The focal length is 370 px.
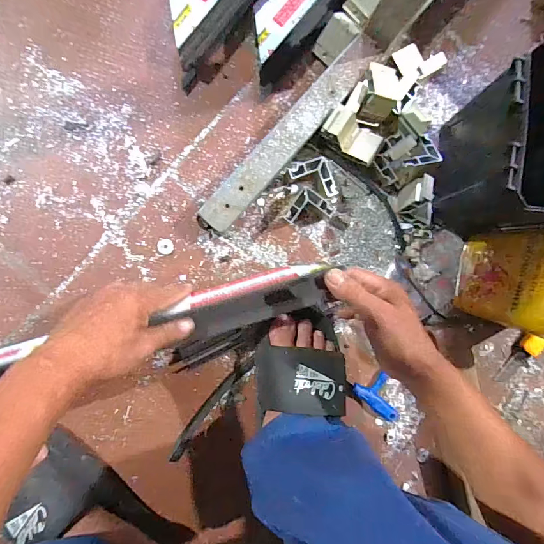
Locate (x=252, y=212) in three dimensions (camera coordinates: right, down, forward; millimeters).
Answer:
(-25, -78, 484)

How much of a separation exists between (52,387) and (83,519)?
8.34 inches

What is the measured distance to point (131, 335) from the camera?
336mm

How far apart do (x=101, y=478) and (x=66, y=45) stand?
531mm

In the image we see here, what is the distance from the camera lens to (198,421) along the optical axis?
478 millimetres

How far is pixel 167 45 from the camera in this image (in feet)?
1.545

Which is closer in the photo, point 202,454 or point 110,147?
point 110,147

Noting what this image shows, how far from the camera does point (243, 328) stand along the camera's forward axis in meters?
0.480

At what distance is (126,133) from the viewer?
18.34 inches

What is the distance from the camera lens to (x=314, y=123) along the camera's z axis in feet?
1.478

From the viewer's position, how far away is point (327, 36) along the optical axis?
471 millimetres

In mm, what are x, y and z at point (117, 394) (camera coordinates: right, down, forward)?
(-194, 153, 465)

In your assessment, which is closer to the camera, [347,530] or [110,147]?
[347,530]

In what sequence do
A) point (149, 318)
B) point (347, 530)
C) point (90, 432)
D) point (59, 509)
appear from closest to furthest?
point (347, 530) → point (149, 318) → point (59, 509) → point (90, 432)

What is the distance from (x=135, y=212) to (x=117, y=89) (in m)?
0.156

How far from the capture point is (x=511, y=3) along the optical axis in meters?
0.518

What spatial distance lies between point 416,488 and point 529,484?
250 millimetres

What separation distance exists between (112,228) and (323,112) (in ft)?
0.975

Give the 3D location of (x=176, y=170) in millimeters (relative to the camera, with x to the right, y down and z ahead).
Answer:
(-122, -129, 474)

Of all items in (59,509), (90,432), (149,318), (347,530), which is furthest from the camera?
(90,432)

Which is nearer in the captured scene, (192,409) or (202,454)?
(192,409)

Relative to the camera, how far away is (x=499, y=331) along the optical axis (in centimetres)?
52.5

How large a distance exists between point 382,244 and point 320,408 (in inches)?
9.02
